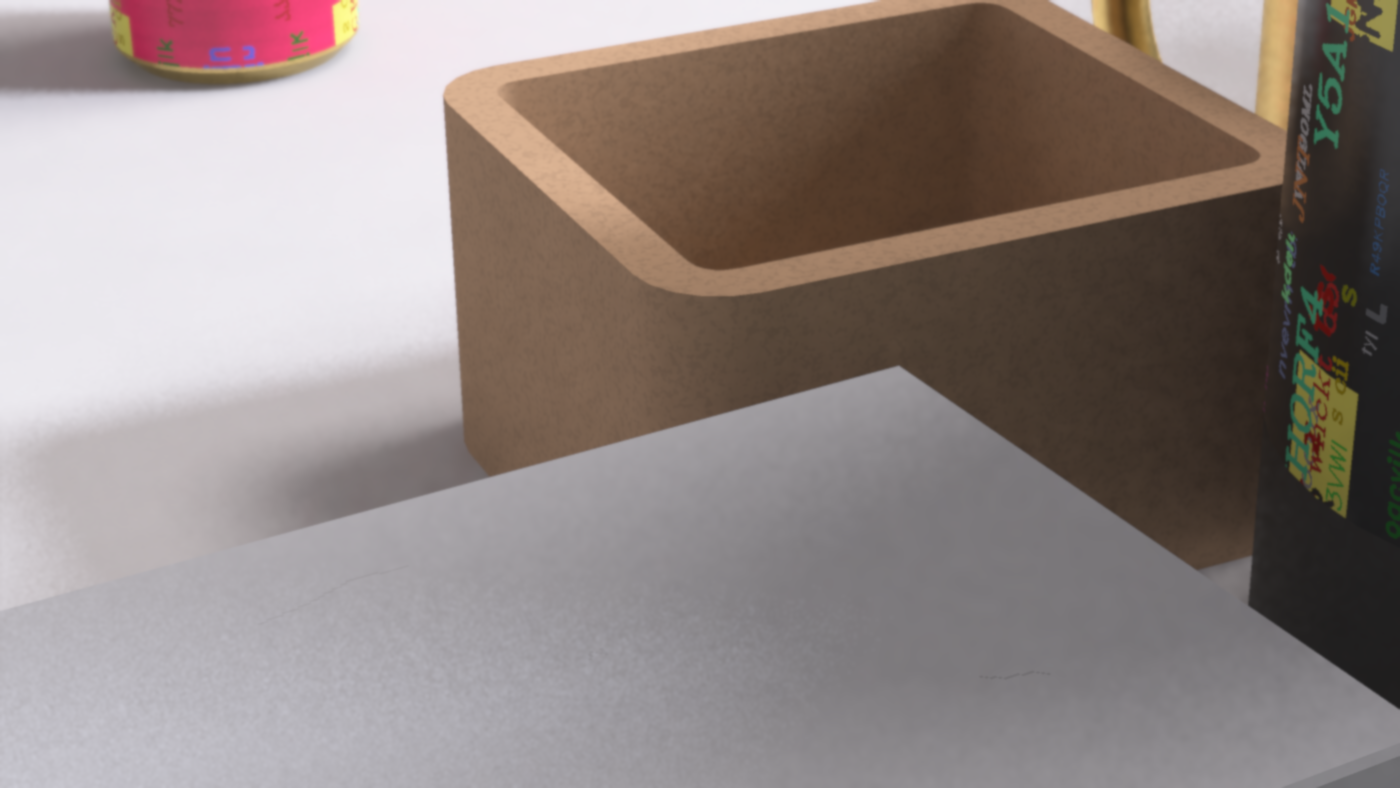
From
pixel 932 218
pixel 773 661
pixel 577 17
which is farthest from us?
pixel 577 17

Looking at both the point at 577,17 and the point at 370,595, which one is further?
the point at 577,17

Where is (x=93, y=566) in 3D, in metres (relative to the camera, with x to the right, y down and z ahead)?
(-0.088, 0.025, 0.403)

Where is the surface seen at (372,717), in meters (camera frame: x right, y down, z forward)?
(-0.032, 0.032, 0.270)

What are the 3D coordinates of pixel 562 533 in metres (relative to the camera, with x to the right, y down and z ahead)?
(-0.015, 0.015, 0.302)

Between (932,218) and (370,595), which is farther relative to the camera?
(932,218)

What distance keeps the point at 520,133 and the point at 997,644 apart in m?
0.142

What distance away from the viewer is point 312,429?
44.0cm

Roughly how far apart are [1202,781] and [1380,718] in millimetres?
21

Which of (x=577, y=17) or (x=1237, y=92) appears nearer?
(x=1237, y=92)

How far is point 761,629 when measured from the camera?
0.283m

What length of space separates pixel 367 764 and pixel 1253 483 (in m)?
0.173

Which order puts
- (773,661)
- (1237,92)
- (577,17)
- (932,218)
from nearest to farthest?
(773,661) → (932,218) → (1237,92) → (577,17)

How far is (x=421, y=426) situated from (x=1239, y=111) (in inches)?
5.40

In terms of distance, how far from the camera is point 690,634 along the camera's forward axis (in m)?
0.283

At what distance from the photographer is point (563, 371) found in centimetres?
38.3

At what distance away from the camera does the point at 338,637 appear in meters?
0.283

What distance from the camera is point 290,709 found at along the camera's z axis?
0.271 metres

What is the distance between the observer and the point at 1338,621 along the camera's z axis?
1.096ft

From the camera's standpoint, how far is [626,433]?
0.365 meters

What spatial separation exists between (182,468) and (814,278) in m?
0.127

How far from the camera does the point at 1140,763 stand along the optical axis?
261 mm

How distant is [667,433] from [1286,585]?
0.082 m
